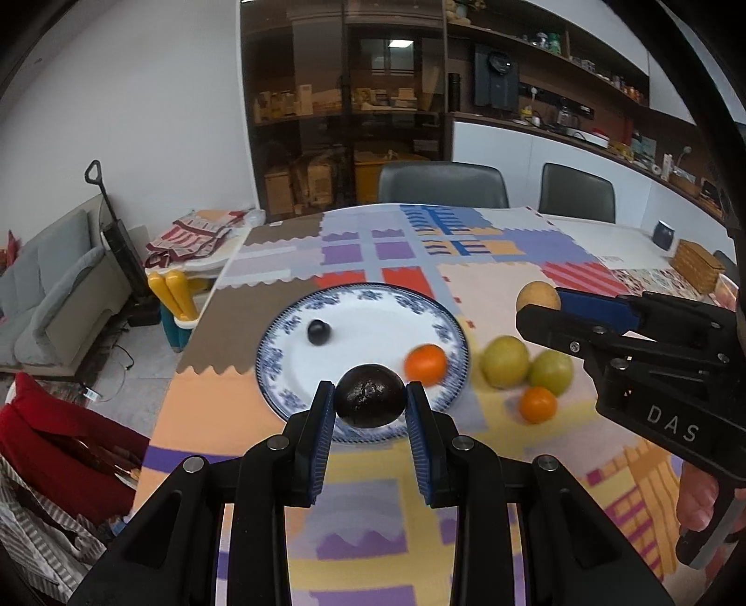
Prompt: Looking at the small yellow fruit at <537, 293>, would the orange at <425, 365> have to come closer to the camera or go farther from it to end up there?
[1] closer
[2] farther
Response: 1

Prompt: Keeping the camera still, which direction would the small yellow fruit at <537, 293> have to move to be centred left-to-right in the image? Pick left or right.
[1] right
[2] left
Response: 2

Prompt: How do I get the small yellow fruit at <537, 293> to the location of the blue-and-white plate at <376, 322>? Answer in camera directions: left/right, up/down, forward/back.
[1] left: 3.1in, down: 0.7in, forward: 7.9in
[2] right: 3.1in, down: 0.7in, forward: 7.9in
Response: 1

